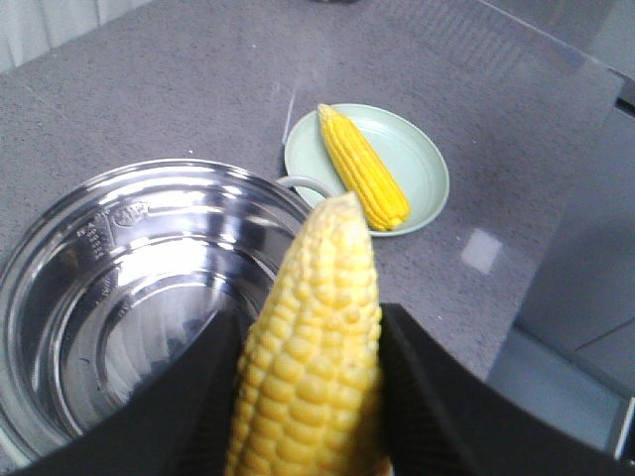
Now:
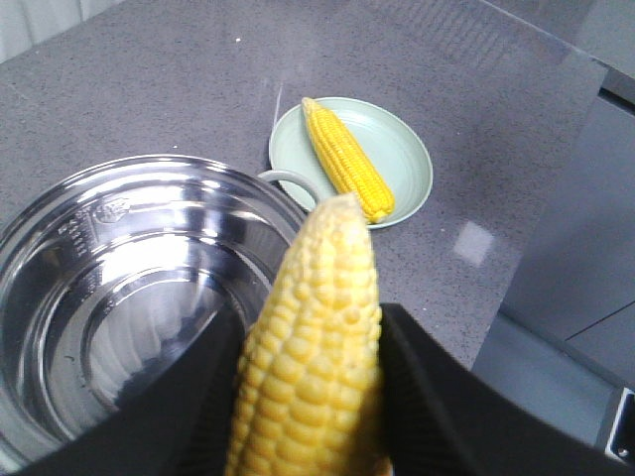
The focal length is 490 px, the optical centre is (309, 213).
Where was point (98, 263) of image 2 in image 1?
[115, 265]
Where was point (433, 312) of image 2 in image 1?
[448, 321]
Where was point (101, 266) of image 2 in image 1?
[117, 269]
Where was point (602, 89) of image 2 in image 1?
[619, 100]
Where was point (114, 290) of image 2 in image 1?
[130, 293]
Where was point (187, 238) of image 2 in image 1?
[204, 243]
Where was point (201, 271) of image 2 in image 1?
[218, 276]
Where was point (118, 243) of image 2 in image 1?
[136, 246]
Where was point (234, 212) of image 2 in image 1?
[253, 218]
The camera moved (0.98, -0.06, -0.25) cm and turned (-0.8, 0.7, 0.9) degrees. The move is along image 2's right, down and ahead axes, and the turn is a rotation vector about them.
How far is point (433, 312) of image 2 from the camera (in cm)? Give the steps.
Same point in image 1: (448, 321)
Lens distortion: small
Without the rotation = (448, 321) rotated by (0.8, -0.7, -0.9) degrees = (443, 311)
Shift in x = 443 − 433 = 10 px
Pixels from centre = 443 − 309 = 134 px
Depth = (focal length × move right − pixels from centre × move ahead) ÷ shift = (490 × 0.98 − 134 × (-0.25)) ÷ 10 = (480.2 − (-33.5)) ÷ 10 = 513.7 ÷ 10 = 51.4 cm
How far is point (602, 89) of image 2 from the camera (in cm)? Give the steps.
Same point in image 1: (619, 100)
Lens distortion: small
Without the rotation = (619, 100) rotated by (0.8, -0.7, -0.9) degrees = (610, 89)
Shift in x = 610 − 602 = 8 px, too small to triangulate
Estimated depth ≈ 88.7 cm
